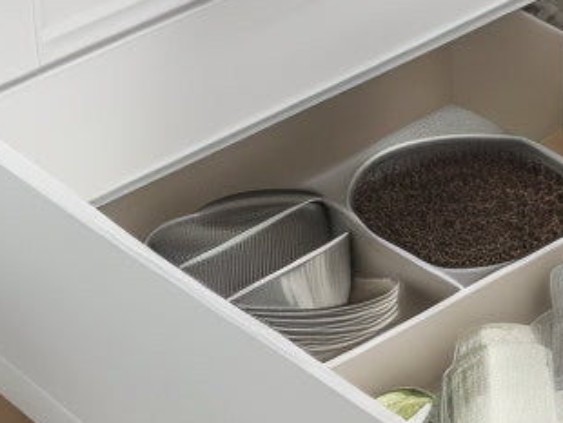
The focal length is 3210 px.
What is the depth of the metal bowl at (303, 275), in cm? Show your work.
Edge pixels: (231, 301), (349, 234)
Actual span ≈ 10.4 cm
Apparent span = sqrt((349 - 231)^2 + (301 - 234)^2) = 136 px
Depth = focal length * actual span / apparent span = 3210 * 10.4 / 136 = 245.5 cm
